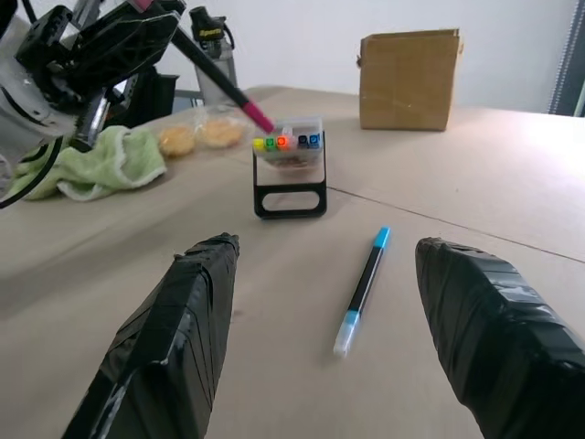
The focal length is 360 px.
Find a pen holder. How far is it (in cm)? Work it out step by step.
Position in the image: (289, 165)
Edges: (287, 119), (291, 218)
Size in pixels = sqrt((291 - 287)^2 + (218 - 119)^2) = 99 px
Real size: about 11.0 cm
Distance = focal length * real size / size in pixels = 360 * 11.0 / 99 = 40.0 cm
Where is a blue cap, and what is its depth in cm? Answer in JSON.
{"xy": [382, 238], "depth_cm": 33.7}
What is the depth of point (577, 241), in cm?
31.5
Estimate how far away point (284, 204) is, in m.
0.413
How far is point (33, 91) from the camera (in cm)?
21.8
